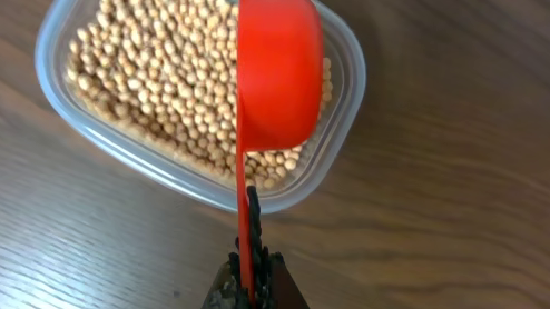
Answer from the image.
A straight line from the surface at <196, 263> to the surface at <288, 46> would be 18.2 cm long.
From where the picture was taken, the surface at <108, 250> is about 23.6 cm away.
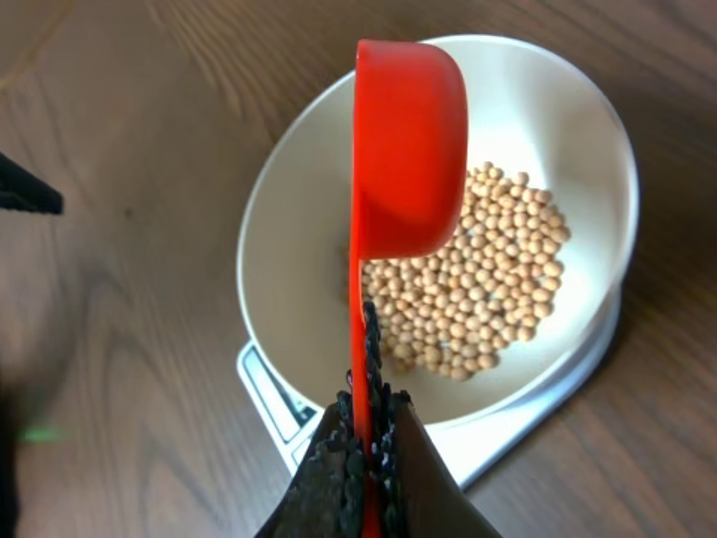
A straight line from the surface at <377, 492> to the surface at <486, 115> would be 20.2 cm long.
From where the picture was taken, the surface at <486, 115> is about 23.1 cm away.
